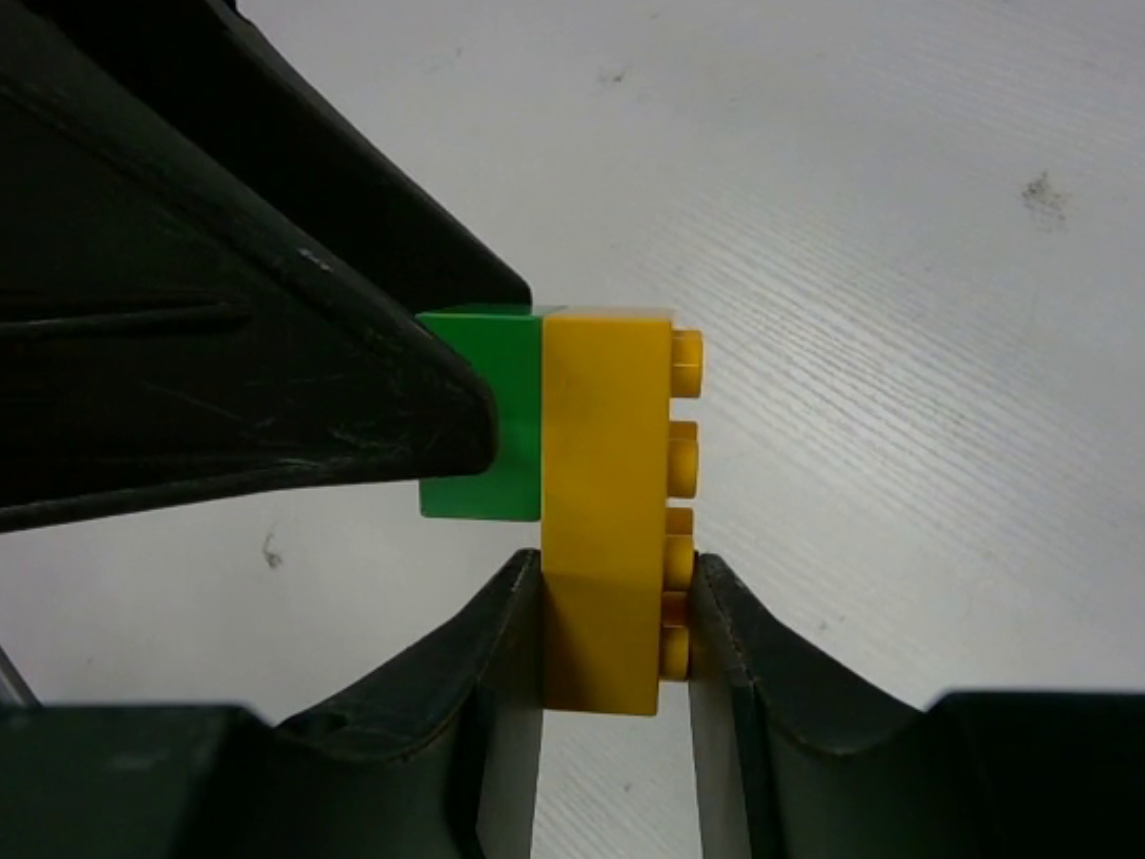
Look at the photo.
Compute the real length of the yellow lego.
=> 2.5 inches
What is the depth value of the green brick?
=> 4.8 inches
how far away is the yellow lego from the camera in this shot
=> 5.0 inches
